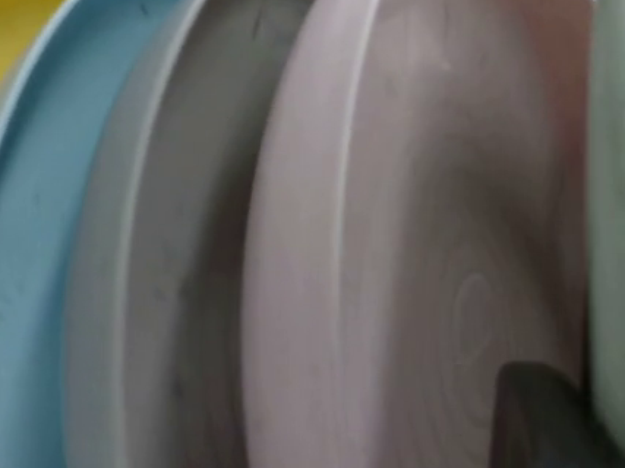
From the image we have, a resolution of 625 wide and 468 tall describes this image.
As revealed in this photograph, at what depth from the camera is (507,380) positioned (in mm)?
111

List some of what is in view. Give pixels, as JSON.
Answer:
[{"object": "pink plate", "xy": [436, 217]}]

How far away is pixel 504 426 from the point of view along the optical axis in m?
0.103

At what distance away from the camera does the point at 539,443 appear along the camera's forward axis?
0.300 ft

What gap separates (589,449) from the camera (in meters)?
0.091
